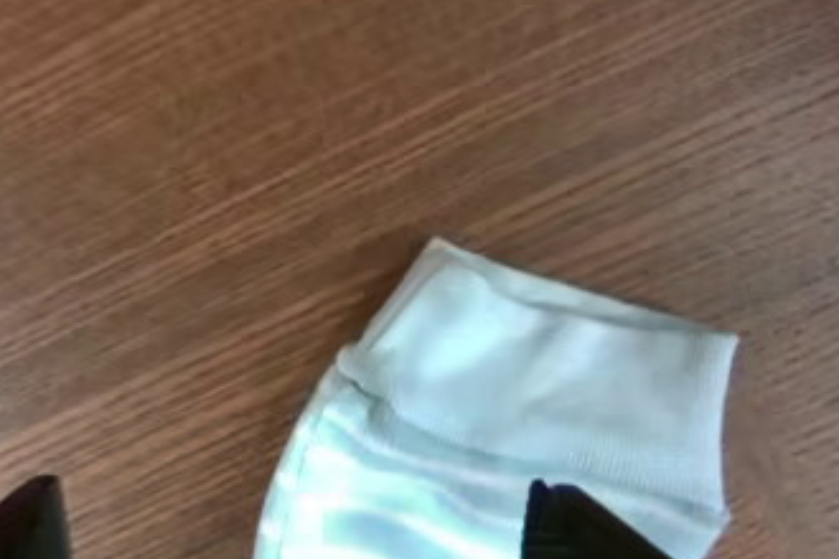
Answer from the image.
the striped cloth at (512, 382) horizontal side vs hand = right
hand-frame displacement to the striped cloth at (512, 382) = right: 4.0 cm, then down: 3.1 cm, then forward: 7.0 cm
